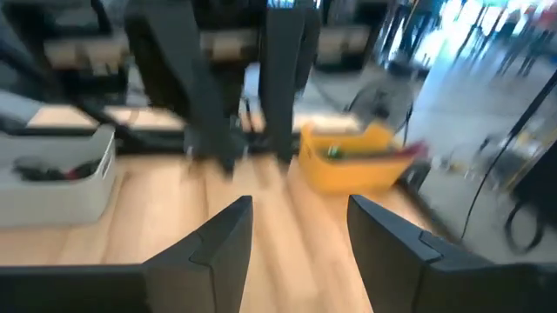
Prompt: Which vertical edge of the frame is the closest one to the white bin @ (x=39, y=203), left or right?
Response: left

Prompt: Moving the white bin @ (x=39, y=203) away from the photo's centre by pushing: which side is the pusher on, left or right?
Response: right

